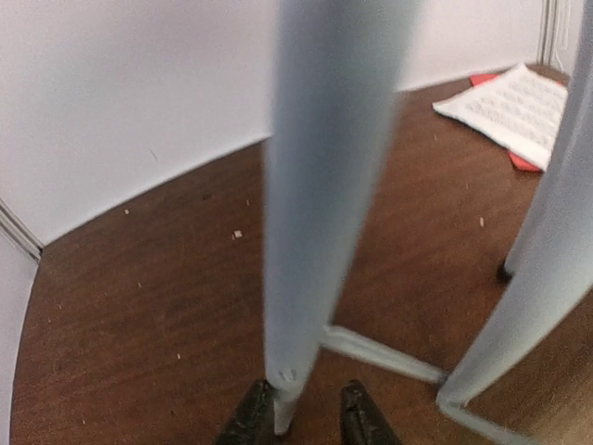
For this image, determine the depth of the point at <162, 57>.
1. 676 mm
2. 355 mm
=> 2.
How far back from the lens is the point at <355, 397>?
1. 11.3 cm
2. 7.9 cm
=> 2.
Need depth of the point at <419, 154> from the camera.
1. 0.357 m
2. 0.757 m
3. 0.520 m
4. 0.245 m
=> 1.
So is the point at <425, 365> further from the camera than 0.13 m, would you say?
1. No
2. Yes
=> 2.
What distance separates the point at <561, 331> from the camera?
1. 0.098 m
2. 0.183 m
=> 2.
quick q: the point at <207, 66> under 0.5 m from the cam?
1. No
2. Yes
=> 2.
